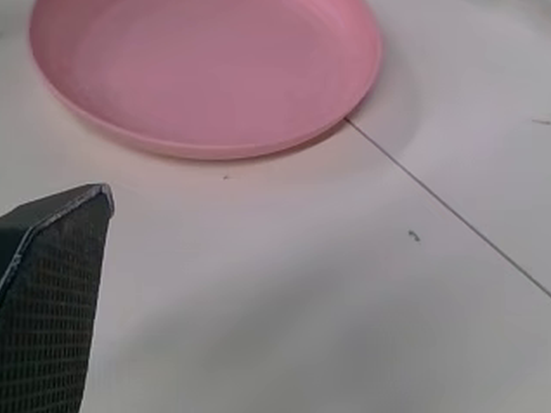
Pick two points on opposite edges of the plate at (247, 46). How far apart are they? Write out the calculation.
Physical span ≈ 19.7 cm
Edge pixels: (32, 46), (380, 46)
Apparent span = 380 - 32 = 348 px
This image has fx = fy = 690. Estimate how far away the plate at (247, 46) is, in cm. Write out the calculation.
Distance from the camera = focal length * physical span / apparent span = 690 * 19.7 / 348 = 39.1 cm
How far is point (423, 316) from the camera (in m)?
0.299
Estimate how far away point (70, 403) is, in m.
0.083
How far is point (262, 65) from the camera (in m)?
0.400
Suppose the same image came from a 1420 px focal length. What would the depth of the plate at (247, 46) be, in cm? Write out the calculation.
Distance from the camera = focal length * physical span / apparent span = 1420 * 19.7 / 348 = 80.4 cm
